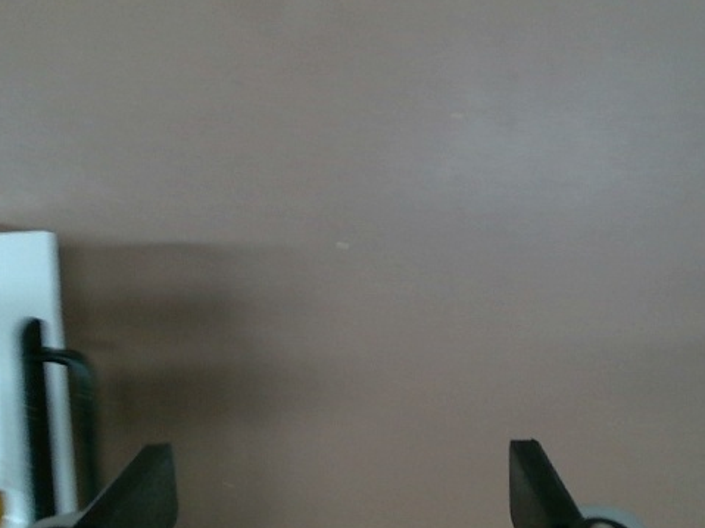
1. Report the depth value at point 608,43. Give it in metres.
It's 0.493 m away.
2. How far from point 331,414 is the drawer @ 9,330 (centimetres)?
About 26.8 cm.
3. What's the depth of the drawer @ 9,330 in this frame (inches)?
Estimated at 13.6 in.
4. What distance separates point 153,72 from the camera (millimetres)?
Its depth is about 490 mm.
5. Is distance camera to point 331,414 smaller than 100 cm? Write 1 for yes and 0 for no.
1
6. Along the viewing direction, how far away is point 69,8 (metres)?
Point 69,8 sits about 0.486 m away.
